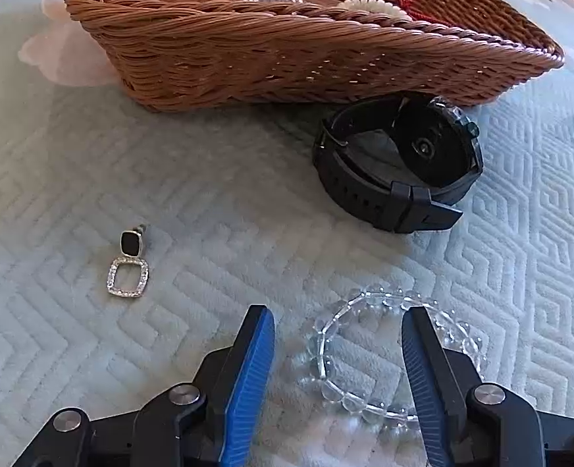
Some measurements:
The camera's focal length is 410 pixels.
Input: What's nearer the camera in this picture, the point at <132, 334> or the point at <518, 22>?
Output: the point at <132, 334>
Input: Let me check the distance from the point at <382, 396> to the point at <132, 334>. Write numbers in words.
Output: eight centimetres
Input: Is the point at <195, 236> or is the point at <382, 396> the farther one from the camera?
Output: the point at <195, 236>
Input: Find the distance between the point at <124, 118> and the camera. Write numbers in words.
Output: seventeen centimetres
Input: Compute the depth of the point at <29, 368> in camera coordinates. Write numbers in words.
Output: eleven centimetres
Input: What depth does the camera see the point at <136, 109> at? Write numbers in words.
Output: eighteen centimetres
